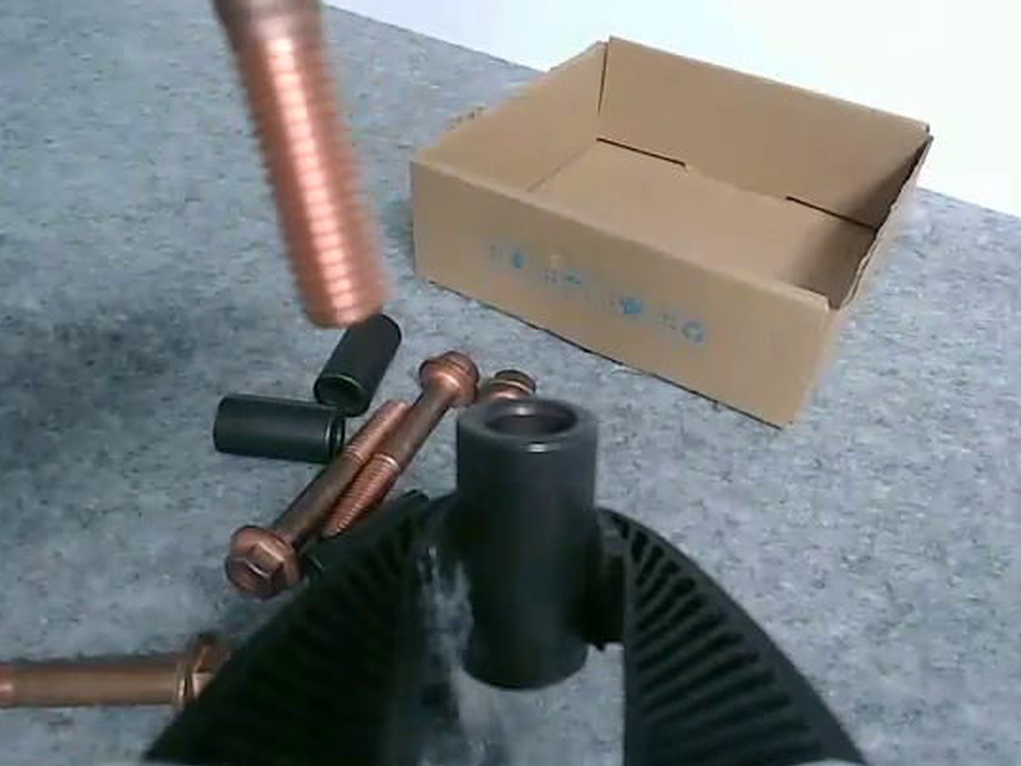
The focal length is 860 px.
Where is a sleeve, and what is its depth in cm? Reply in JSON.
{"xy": [528, 463], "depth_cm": 10.5}
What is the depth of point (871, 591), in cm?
24.0
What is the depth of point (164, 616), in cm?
21.5
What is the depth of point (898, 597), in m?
0.239
